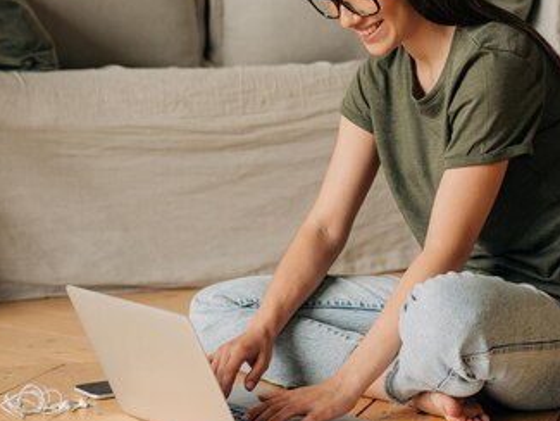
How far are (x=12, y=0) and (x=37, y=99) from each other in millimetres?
266

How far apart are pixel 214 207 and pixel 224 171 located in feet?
0.27

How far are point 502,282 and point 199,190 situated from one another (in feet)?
4.27

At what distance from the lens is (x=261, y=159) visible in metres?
3.34

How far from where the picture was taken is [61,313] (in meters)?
3.10

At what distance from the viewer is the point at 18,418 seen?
2.29 m

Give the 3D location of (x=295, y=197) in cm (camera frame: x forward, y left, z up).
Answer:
(338, -3, 3)

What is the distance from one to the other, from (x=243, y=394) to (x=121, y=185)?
1071 mm

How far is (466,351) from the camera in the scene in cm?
207

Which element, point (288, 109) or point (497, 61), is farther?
point (288, 109)

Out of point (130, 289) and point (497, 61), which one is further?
point (130, 289)

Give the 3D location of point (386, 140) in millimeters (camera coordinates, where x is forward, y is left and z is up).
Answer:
(2283, -163, 106)

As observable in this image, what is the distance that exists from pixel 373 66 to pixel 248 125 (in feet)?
3.43

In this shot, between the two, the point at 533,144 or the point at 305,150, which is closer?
the point at 533,144

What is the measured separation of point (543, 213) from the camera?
87.2 inches

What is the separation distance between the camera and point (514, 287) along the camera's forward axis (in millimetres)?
2115

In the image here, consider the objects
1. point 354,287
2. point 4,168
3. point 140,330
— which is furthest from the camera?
point 4,168

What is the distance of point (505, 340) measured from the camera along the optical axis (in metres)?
2.09

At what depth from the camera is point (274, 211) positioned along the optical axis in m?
3.36

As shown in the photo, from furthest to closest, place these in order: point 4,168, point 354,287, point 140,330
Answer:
point 4,168, point 354,287, point 140,330

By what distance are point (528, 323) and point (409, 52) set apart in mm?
431

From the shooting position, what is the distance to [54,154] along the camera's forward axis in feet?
10.6

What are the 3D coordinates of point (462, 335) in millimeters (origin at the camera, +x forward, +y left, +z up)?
(2049, -249, -171)
